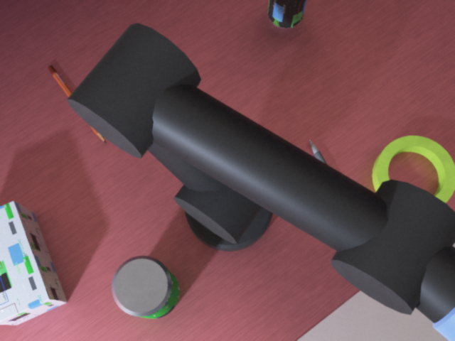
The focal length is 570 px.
1. Now determine: the can seen at (145, 288) or point (252, 229), which is farther from the camera?
point (252, 229)
2. Estimate how far the can seen at (145, 288) lies from point (171, 310) in the physical scene. Measure in inches. Leave out the unit.
4.4
3. What is the depth value of point (56, 151)? Measure in inches. Leave out the unit.
31.3
4. What's the z-distance of point (68, 332) from the camera? Measure in inches. Leave out the unit.
28.7
5. please estimate depth for point (102, 261)
Measure in inches. Leave out the unit.
29.7
